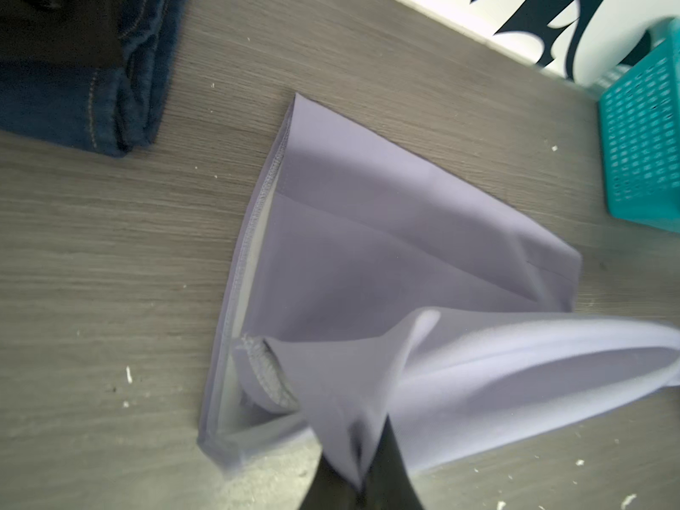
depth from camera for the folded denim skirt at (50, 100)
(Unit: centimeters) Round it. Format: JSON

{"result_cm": 17}

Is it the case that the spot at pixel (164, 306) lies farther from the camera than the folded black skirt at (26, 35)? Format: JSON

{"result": true}

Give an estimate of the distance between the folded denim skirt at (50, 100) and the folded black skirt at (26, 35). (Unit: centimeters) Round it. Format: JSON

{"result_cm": 3}

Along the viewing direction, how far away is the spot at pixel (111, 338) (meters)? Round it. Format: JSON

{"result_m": 0.20}

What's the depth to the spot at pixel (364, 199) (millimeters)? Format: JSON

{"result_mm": 274}

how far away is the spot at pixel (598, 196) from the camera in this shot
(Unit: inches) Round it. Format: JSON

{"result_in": 16}

